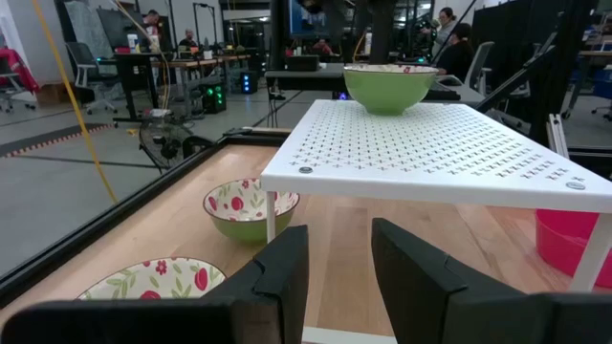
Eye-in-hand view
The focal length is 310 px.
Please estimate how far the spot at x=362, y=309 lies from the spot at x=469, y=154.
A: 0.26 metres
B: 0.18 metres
B
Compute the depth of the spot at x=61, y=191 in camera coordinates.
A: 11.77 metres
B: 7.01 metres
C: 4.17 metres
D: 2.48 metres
D
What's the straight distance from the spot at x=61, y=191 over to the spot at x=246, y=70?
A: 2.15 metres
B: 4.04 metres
B
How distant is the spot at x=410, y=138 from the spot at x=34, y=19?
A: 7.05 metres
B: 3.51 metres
A
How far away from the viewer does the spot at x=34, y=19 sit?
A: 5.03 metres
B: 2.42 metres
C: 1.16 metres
A
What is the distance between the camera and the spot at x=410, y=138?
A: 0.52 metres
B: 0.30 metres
B
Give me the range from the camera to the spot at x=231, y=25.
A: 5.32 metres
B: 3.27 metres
A
